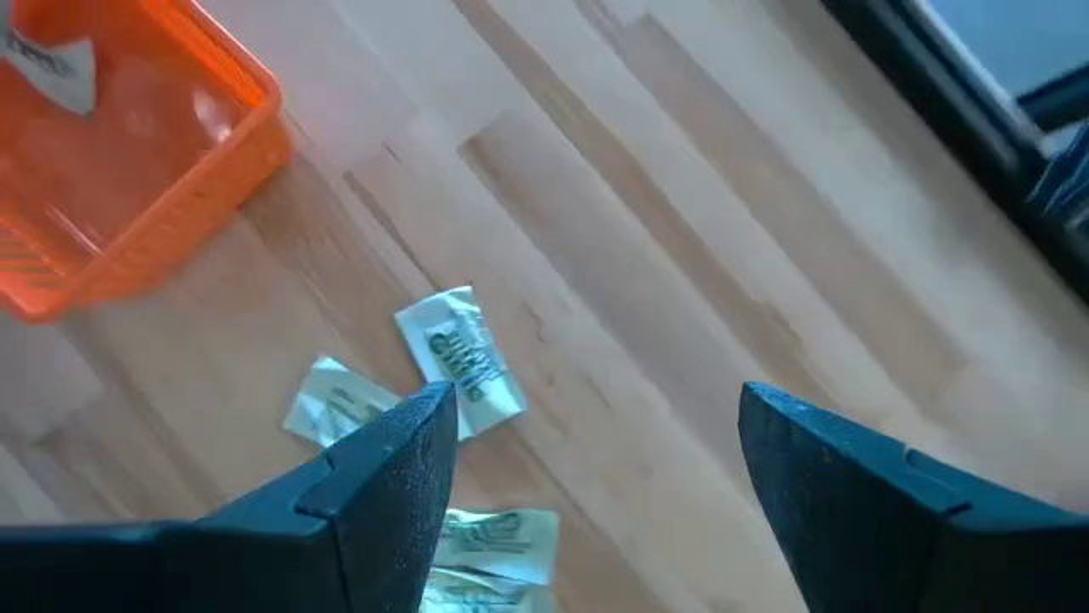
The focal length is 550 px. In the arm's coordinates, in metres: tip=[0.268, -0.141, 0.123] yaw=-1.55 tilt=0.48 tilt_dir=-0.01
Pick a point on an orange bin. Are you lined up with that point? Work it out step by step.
Orange bin: pixel (130, 177)
Spot straight below the gripper: (572, 388)
Offset right in the picture ≈ -0.190 m
Offset up in the picture ≈ 0.090 m
Picture right, in the arm's axes = (cos(yaw), sin(yaw)) = (cos(-1.55), sin(-1.55)) = (0.021, -1.000)
Picture up, in the arm's axes = (-sin(yaw), cos(yaw)) = (1.000, 0.021)
Move = offset right * picture right + offset up * picture up = -0.190 * (0.021, -1.000) + 0.090 * (1.000, 0.021) = (0.086, 0.192) m
New position = tip + move = (0.268, -0.141) + (0.086, 0.192) = (0.354, 0.051) m
Length of the move = sqrt(0.086^2 + 0.192^2) = 0.210 m
Lined up (within 0.02 m)? 0.210 >= 0.02, so no
